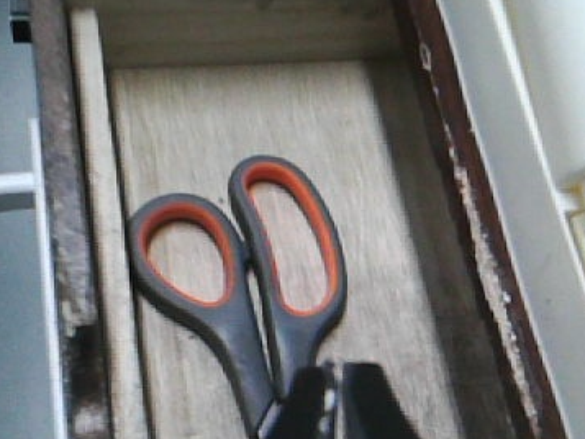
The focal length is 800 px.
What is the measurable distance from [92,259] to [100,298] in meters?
0.011

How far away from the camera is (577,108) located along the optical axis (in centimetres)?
20.8

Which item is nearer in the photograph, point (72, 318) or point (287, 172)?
point (72, 318)

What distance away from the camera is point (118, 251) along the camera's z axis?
0.800 ft

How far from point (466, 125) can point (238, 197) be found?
91mm

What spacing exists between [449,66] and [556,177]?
5.9 centimetres

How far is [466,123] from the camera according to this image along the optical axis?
24.7cm

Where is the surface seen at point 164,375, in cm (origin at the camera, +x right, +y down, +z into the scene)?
(-4.2, 5.2, 27.2)

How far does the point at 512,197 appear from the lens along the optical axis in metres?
0.230

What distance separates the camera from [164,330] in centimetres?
27.9

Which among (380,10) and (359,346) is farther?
(380,10)

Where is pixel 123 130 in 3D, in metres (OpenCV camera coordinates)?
(-0.064, -0.034, 0.310)

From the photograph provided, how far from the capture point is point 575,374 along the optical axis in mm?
207

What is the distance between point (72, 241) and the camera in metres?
0.226

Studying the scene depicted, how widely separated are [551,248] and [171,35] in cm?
16.9

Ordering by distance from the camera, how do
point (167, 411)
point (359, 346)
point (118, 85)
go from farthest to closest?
1. point (118, 85)
2. point (359, 346)
3. point (167, 411)

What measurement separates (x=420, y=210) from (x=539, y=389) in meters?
0.120

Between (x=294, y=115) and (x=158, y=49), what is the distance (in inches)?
2.33

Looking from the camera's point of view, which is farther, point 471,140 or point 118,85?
point 118,85

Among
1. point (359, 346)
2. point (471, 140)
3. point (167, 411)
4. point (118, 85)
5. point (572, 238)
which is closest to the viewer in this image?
point (572, 238)

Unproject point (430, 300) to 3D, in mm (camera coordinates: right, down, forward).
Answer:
(53, 31, 304)

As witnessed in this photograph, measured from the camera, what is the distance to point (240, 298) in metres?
0.278

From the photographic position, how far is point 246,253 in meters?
0.289
